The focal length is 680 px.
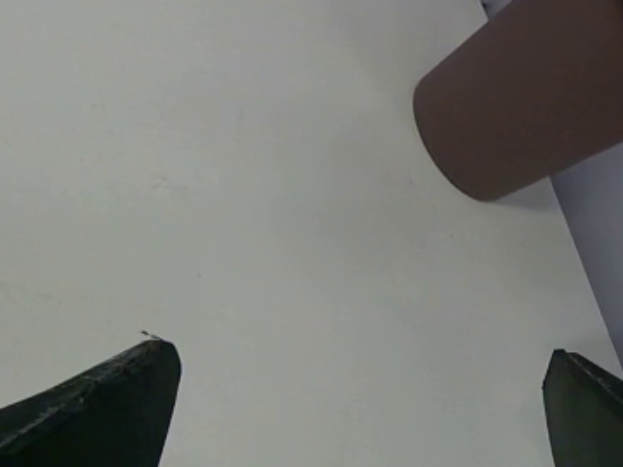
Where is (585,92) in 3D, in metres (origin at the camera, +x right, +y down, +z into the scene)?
(0.236, -0.121, 0.574)

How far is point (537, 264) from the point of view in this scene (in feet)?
2.461

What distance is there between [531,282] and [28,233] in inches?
20.45

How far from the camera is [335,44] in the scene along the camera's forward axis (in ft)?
2.206

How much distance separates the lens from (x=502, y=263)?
2.317ft

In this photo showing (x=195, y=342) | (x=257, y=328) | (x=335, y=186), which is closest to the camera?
(x=195, y=342)

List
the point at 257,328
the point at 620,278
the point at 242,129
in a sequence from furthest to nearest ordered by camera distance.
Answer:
the point at 620,278
the point at 242,129
the point at 257,328

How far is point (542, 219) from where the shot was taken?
2.633 ft

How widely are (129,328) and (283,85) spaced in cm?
27.1

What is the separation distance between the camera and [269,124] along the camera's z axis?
56.7 cm

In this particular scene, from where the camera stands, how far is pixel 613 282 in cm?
83.8

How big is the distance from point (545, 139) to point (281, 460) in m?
0.380

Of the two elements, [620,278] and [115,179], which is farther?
[620,278]

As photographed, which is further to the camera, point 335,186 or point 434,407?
point 335,186

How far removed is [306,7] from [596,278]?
1.638ft

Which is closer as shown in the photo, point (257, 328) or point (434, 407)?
point (257, 328)

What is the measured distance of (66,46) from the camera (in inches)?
18.69

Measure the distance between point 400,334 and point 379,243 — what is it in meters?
0.082

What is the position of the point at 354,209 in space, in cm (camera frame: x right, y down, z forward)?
(3.8, -2.0, 59.0)

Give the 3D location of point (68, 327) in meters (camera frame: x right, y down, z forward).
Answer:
(-0.135, 0.053, 0.395)

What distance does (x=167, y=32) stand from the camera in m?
0.538

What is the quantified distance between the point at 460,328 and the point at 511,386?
79 millimetres

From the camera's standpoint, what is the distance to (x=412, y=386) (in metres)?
0.546
